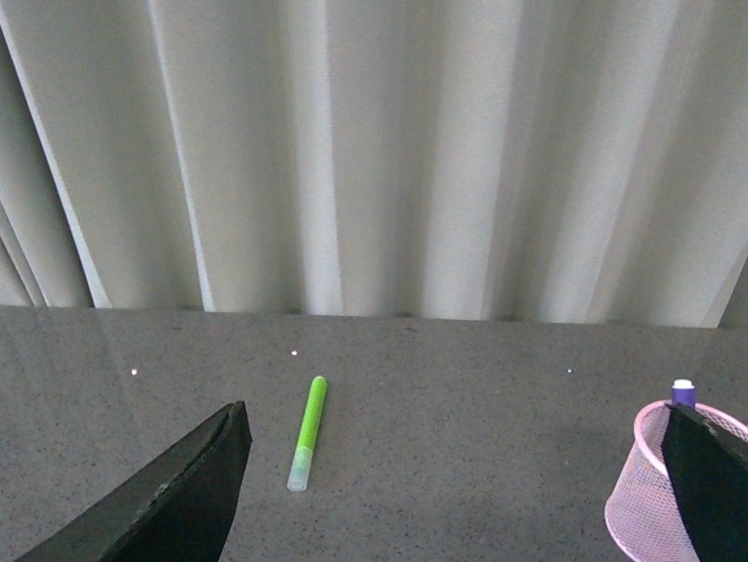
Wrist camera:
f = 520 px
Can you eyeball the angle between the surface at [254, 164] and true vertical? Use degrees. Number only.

3

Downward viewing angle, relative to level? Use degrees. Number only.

28

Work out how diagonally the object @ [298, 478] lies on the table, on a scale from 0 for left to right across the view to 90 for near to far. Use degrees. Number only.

86

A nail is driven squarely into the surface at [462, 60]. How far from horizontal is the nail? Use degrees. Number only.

3

